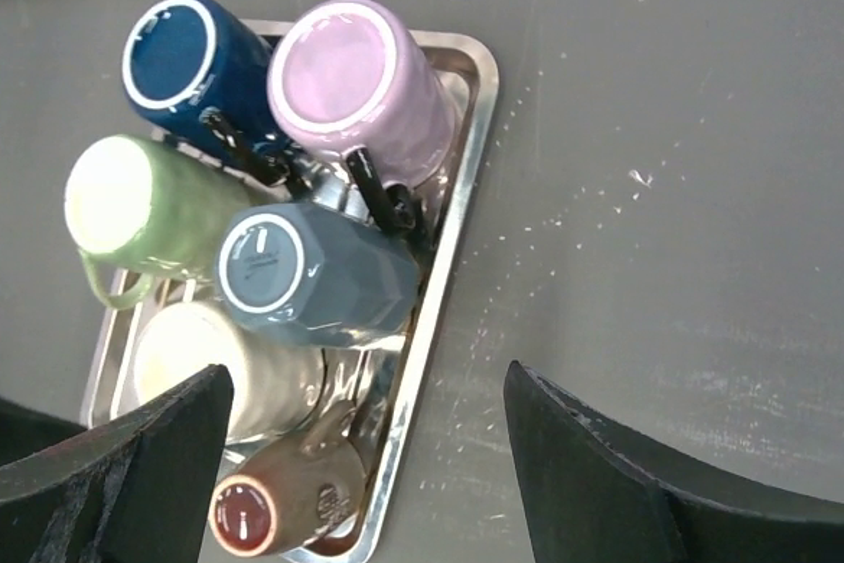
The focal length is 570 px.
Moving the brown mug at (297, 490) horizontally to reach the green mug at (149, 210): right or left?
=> left
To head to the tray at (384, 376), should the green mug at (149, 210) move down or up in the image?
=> down
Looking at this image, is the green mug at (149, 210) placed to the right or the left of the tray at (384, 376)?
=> left
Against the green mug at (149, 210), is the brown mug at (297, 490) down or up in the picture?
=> down
